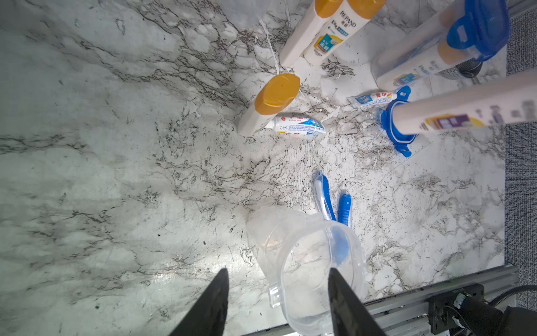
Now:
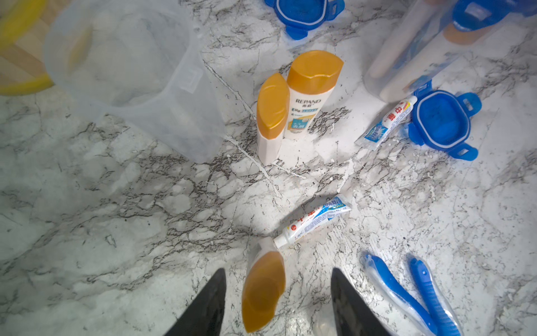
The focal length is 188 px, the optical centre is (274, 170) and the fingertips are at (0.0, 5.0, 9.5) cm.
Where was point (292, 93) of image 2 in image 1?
[343, 3]
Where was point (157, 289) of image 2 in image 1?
[150, 96]
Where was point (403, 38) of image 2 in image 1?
[411, 41]
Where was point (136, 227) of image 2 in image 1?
[150, 32]
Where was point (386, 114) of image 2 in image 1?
[375, 92]
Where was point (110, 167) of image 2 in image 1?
out of view
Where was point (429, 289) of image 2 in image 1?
[345, 216]
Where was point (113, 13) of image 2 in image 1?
out of view
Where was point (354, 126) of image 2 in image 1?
[351, 87]
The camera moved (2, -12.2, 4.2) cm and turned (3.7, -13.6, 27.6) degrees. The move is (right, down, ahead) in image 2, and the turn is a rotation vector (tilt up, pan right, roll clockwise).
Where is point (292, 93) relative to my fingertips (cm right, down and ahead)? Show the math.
Match in image 1: (343, 3)
Lens distortion: small
Corrected for the turn = (343, 3) rotated by (-3.7, 13.6, -27.6) degrees = (303, -9)
Shift in y = -9 − 93 = -102 px
Pixels from centre = -9 − 170 = -179 px
Depth = (focal length × move down − pixels from centre × move ahead) ÷ shift = (188 × (-12.2) − (-179) × 4.2) ÷ (-102) = (-2293.6 − (-751.8)) ÷ (-102) = -1541.8 ÷ (-102) = 15.1 cm
Right of the camera ≈ 1.5 cm
Down from the camera ≈ -5.8 cm
From the fingertips = (right, down, depth) − fingertips = (1.5, -5.8, 15.1) − (0.0, 5.0, 9.5) = (1.5, -10.8, 5.6) cm
Between the fingers? no
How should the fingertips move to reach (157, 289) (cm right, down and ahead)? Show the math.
Match in image 1: (150, 96)
Lens distortion: small, but non-square pixels can throw off triangulation
Estimated depth ≈ 20.1 cm
Right of the camera ≈ -12.6 cm
Down from the camera ≈ 11.9 cm
From the fingertips = (right, down, depth) − fingertips = (-12.6, 11.9, 20.1) − (0.0, 5.0, 9.5) = (-12.6, 6.9, 10.6) cm
Between the fingers? no
